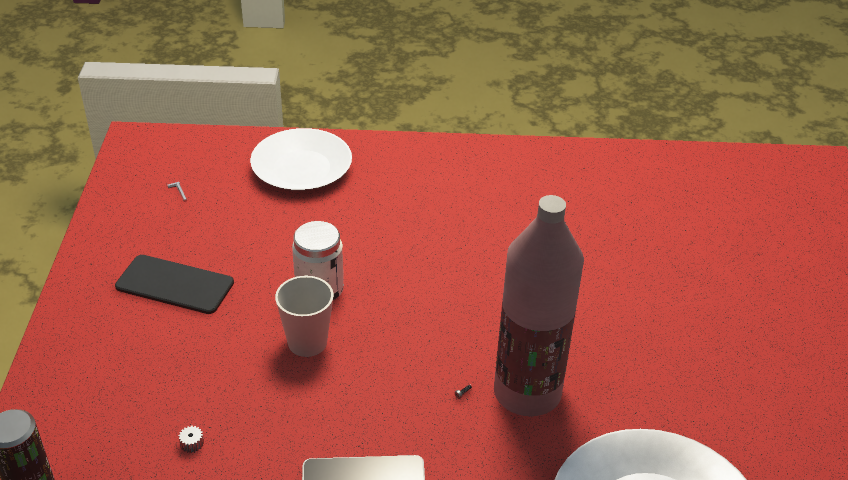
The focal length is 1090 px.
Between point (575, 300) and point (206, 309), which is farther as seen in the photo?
point (206, 309)

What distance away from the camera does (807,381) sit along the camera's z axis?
142.4 cm

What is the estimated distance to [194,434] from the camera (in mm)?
1314

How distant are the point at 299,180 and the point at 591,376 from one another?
0.572m

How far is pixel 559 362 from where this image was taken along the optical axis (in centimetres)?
131.7

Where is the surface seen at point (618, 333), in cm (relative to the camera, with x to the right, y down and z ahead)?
(26.5, 12.7, 148.1)

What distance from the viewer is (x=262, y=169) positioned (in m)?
1.709

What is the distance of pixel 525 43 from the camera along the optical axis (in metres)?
3.688

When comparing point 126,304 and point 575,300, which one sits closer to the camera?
point 575,300

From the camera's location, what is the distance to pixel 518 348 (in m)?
1.296

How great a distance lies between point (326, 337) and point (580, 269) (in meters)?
0.378

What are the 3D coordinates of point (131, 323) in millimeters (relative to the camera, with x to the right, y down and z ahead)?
(-396, 113, 1473)

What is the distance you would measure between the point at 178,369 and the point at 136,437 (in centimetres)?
11.6

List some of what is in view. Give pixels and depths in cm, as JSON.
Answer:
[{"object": "cup", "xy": [305, 300], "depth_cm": 144.3}, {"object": "bottle", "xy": [538, 312], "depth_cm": 124.7}]

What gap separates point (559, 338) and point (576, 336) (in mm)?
197

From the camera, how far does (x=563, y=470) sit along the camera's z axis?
1.281 meters

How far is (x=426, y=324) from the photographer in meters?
1.485

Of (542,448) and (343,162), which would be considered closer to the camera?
(542,448)
